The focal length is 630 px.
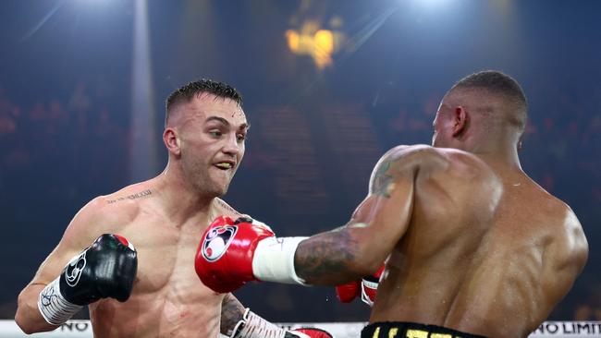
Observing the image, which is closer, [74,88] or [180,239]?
[180,239]

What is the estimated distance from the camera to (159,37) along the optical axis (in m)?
5.21

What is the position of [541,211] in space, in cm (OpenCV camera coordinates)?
(59, 10, 154)

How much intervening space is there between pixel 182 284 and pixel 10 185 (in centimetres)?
323

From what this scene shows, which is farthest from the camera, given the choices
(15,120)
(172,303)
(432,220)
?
(15,120)

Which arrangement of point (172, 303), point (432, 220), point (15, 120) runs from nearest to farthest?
point (432, 220)
point (172, 303)
point (15, 120)

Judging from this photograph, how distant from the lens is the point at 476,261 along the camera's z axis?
143cm

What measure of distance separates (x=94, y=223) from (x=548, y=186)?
3970mm

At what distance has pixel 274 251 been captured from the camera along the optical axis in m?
1.45

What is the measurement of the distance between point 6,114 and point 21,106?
136 millimetres

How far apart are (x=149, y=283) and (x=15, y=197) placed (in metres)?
3.20

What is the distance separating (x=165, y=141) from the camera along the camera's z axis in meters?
2.38

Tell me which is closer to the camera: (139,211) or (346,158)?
(139,211)

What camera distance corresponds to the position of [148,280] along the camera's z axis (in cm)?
211

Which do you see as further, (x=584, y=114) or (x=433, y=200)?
(x=584, y=114)

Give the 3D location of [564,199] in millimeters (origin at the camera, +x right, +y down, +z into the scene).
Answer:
(2104, 247, 5027)

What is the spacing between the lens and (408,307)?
143 centimetres

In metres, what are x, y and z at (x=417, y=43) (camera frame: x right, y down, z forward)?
(0.99, -1.06, 5.32)

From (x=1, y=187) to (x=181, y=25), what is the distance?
1.91m

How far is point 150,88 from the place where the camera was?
509 centimetres

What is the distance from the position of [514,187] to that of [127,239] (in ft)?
4.12

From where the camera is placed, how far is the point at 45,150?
491cm

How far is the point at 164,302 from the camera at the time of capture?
212cm
